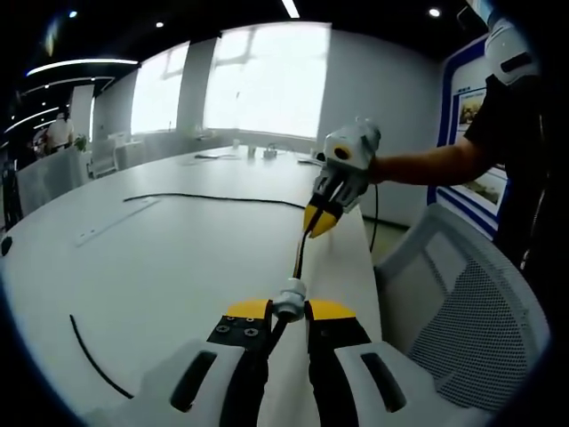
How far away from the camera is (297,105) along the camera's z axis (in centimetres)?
216.4

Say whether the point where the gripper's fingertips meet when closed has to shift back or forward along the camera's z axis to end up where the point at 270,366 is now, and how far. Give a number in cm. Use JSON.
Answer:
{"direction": "forward", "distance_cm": 3.5}

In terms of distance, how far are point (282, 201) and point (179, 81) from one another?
3.477 metres

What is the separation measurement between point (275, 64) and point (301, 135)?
3.726 feet

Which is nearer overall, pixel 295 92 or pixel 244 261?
pixel 244 261

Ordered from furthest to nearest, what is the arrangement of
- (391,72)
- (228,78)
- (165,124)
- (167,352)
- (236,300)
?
(165,124) > (228,78) > (391,72) > (236,300) > (167,352)

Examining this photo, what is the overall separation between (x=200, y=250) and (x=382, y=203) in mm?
2581

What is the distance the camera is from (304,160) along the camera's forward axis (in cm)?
137.7

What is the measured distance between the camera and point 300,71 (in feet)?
6.374

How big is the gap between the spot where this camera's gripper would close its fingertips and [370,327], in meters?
0.167

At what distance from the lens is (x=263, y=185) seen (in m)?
0.698

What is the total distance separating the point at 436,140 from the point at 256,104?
2524mm

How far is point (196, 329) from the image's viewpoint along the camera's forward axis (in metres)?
0.174

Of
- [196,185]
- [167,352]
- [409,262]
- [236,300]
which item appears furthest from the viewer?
[196,185]

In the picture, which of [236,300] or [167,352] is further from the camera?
[236,300]

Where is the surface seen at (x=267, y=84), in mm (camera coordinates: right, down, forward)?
(-281, -1790, 2126)

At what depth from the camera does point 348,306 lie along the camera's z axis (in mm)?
239

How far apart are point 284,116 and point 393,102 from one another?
1449 mm

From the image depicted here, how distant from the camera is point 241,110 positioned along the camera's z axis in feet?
7.753

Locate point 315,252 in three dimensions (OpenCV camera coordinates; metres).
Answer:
(0.053, 0.071, 0.356)

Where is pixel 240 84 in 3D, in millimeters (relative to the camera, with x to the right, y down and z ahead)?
(-684, -1893, 2195)

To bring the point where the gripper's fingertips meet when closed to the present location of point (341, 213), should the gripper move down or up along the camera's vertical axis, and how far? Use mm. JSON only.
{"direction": "up", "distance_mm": 62}

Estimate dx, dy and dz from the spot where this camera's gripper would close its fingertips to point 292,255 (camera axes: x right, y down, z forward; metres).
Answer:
(0.006, 0.015, 0.221)

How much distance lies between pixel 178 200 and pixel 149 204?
9.2 cm

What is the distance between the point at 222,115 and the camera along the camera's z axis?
2.450 metres

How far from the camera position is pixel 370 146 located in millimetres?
248
